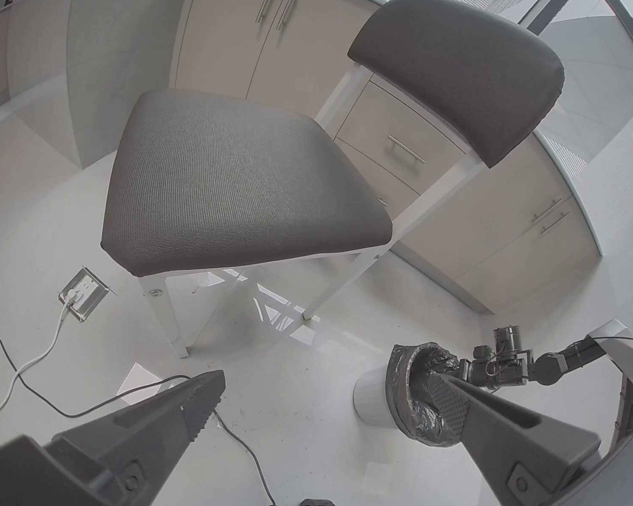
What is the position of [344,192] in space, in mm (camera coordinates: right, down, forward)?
(42, -91, 321)

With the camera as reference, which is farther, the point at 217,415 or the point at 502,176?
the point at 502,176

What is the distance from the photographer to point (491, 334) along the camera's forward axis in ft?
3.206

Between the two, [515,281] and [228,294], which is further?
[515,281]

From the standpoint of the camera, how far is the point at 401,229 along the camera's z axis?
35.4 centimetres

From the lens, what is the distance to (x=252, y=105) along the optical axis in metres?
0.372

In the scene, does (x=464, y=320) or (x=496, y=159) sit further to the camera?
(x=464, y=320)

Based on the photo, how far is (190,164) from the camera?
21.0 centimetres

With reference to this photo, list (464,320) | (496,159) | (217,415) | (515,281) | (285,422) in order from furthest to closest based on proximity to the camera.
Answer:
(464,320) → (515,281) → (285,422) → (217,415) → (496,159)

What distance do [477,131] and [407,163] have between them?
1.752 feet

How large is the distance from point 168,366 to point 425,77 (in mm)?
771

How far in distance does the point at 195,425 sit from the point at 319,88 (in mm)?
853

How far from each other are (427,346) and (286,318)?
1.326 ft

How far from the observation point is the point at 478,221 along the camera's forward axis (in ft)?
2.459

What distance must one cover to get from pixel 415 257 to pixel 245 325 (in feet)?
2.747

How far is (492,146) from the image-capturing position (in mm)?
215

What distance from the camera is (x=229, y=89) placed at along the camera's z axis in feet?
2.347

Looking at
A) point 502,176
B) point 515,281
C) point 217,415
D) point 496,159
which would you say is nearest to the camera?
point 496,159

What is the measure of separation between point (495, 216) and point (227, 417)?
110.3 cm

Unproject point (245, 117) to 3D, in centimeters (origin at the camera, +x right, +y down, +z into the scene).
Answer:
(-11.9, -22.6, 32.6)

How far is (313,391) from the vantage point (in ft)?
1.781

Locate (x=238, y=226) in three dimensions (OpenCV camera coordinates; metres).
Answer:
(-0.073, -0.025, 0.199)

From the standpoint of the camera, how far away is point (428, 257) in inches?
37.52
